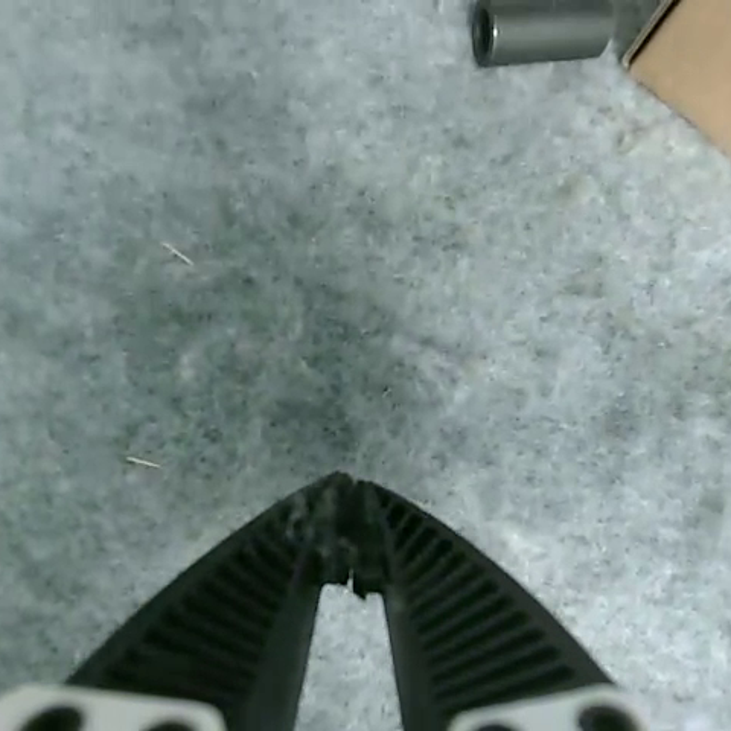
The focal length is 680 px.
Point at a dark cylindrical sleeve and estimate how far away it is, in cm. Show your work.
Position in the image: (542, 31)
Endpoints: (471, 33), (612, 33)
Size in pixels = 612 - 471 = 141 px
Physical size: about 3.8 cm
Depth = focal length * physical size / size in pixels = 680 * 3.8 / 141 = 18.3 cm
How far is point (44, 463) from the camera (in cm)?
14.8
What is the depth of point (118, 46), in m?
0.18
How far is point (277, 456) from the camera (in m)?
0.15
